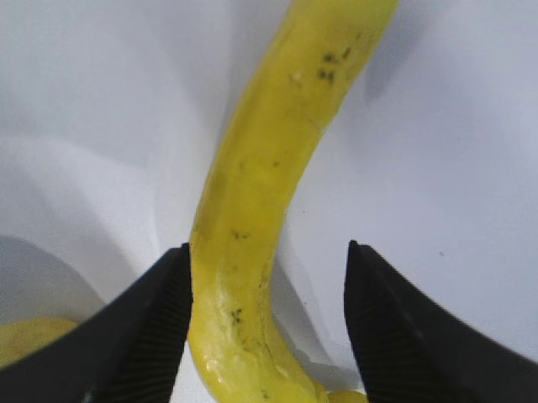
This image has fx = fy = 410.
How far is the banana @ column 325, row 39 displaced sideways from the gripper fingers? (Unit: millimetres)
Right: 19 millimetres.
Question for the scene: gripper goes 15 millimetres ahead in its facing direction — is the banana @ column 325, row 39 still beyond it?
Yes.
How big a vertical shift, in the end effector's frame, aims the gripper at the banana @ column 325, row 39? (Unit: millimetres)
Up: 62 millimetres.
